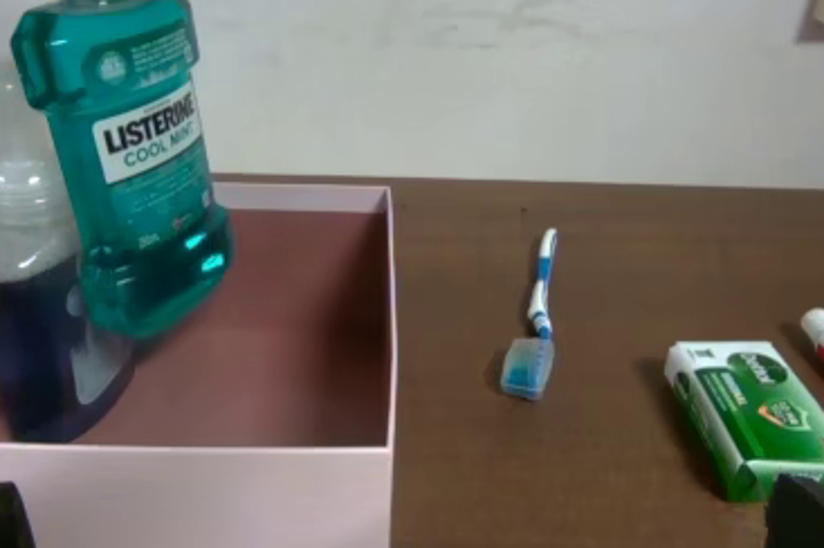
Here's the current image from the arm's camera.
> In a selfie-style mirrored version of this photo, is the bottle at pixel (104, 43) on the right side?
[a] yes
[b] no
a
> If the robot kept only the left half of the image, would the bottle at pixel (104, 43) still be visible?
[a] no
[b] yes
b
